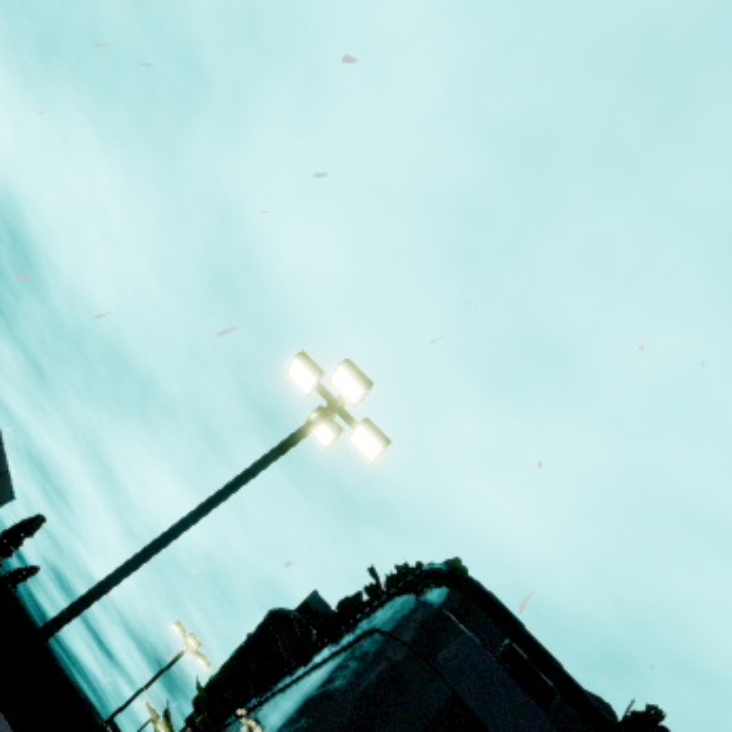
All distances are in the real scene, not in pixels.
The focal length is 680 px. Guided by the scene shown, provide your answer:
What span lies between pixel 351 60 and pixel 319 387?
10.8 meters

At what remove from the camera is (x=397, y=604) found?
1.48 meters

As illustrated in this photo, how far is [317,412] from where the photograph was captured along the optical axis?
1355 centimetres

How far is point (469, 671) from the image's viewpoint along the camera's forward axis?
1361 millimetres

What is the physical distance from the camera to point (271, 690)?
2.33 meters

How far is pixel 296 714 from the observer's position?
1334 millimetres

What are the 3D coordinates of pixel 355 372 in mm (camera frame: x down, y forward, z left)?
(55, 12160, 302)

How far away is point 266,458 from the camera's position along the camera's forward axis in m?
11.9

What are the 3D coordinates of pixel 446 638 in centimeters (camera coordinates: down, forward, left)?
(52, 139, -14)

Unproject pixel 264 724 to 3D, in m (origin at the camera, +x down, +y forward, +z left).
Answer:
(0.86, 1.68, 0.26)

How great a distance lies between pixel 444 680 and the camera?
134 cm

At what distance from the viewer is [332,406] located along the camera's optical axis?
12973 millimetres

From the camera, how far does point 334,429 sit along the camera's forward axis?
44.2 feet
